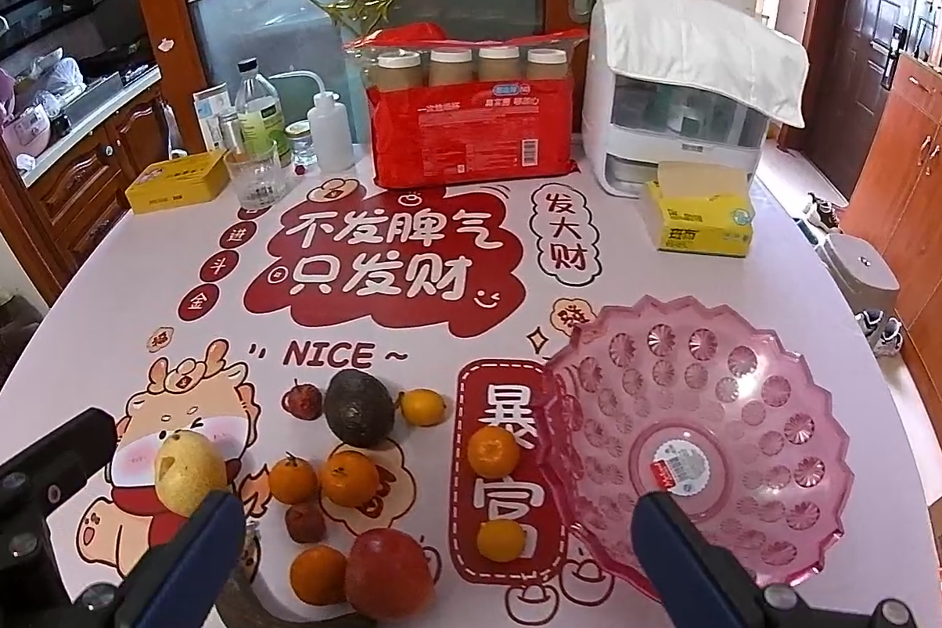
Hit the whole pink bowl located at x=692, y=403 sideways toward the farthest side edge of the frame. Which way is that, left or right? Left.
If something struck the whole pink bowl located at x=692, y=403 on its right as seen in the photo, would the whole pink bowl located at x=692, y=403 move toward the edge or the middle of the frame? The middle.
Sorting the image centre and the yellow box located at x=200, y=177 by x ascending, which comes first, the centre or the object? The object.
